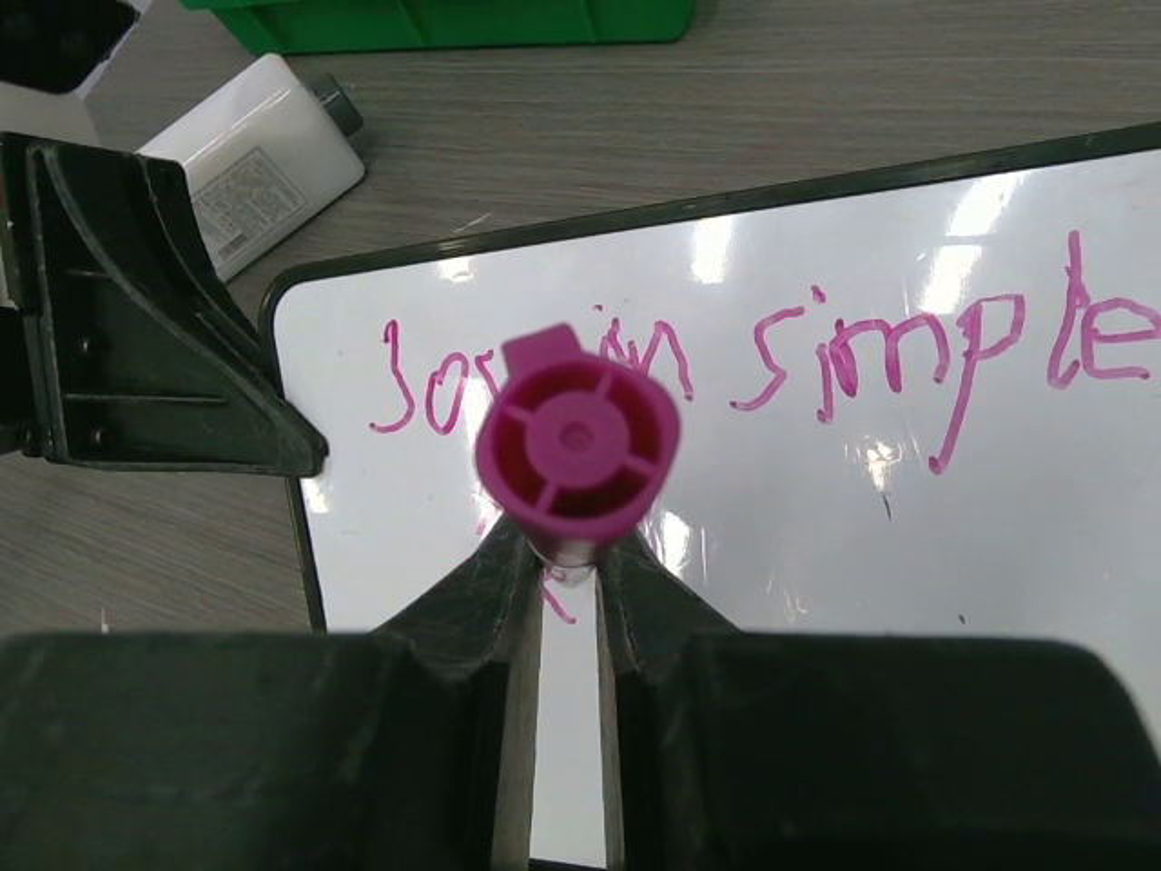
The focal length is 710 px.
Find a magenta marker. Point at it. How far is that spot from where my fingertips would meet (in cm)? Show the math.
Where the fingertips would meet: at (569, 520), depth ≈ 14.9 cm
Magenta marker: at (577, 434), depth ≈ 6.0 cm
Ahead = object depth − fingertip depth = 6.0 − 14.9 = -8.9 cm
Right of the fingertips ≈ 0.2 cm
Down from the fingertips ≈ -1.8 cm
Straight-line distance = √(ahead² + right² + down²) = √((-8.9)² + 0.2² + (-1.8)²) = 9.1 cm
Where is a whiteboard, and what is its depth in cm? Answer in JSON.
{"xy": [904, 371], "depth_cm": 17.6}
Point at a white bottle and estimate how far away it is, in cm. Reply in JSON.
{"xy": [267, 158], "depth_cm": 39.7}
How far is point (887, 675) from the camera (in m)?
0.034
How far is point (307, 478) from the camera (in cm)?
23.6
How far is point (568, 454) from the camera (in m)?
0.059
